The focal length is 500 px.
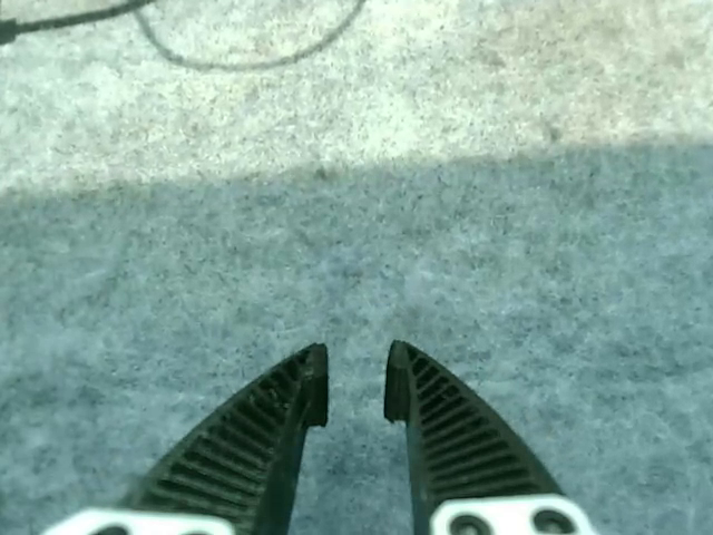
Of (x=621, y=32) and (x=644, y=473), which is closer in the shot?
(x=644, y=473)

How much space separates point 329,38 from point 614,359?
141 mm

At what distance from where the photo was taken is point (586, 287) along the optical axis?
0.479ft

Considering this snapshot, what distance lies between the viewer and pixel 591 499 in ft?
0.43

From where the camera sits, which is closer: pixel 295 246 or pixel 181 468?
pixel 181 468

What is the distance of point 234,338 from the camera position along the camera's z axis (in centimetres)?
15.0

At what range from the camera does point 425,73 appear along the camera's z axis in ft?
0.56

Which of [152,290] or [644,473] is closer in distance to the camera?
[644,473]

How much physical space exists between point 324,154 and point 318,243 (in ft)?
0.10

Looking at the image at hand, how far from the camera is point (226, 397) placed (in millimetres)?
146

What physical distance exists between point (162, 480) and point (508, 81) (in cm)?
15.2

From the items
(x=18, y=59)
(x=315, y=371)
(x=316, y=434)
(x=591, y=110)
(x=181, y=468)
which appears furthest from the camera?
(x=18, y=59)

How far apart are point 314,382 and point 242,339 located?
0.05 m

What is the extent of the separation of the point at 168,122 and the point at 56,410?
0.10m

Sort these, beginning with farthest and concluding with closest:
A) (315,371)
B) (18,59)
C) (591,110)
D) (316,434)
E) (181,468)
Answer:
(18,59), (591,110), (316,434), (315,371), (181,468)

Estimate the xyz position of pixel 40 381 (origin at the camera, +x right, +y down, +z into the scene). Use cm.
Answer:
(-9.9, 3.4, 15.1)

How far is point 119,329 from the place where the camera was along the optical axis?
0.15 m

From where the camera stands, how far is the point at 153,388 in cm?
14.8

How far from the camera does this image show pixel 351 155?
165 millimetres

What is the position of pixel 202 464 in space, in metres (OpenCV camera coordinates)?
(-0.029, 0.034, 0.088)

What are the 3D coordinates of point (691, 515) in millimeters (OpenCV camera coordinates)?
(82, 63, 127)

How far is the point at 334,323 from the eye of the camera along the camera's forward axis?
0.489 feet

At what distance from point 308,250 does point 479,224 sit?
0.176 ft
